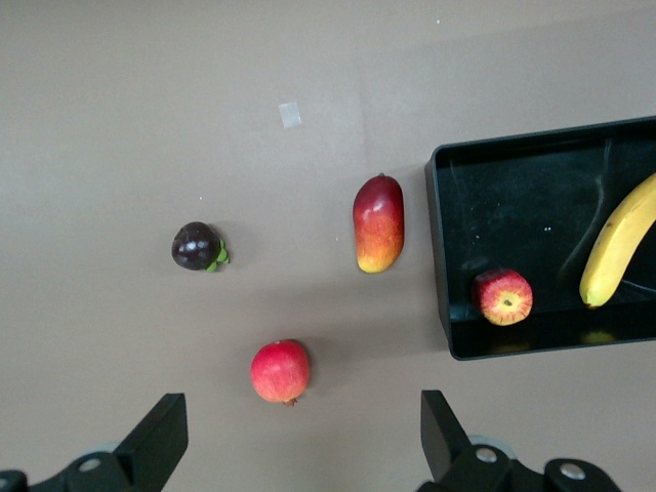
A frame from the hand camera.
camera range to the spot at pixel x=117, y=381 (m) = 0.586
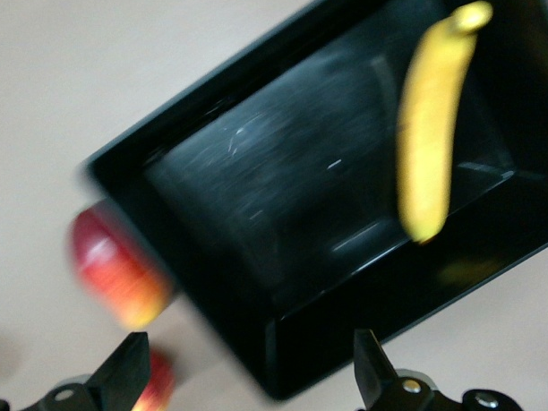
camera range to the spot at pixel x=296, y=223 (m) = 0.350
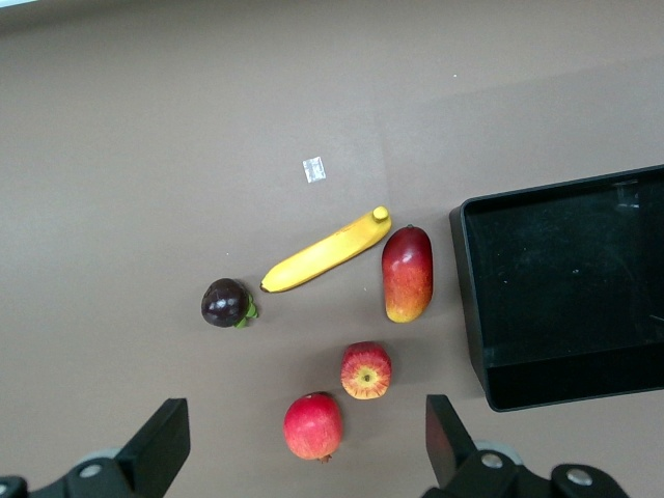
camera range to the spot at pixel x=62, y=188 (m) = 0.552
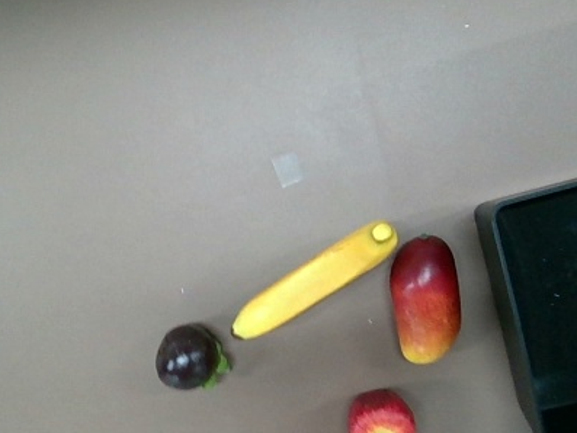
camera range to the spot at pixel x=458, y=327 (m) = 0.515
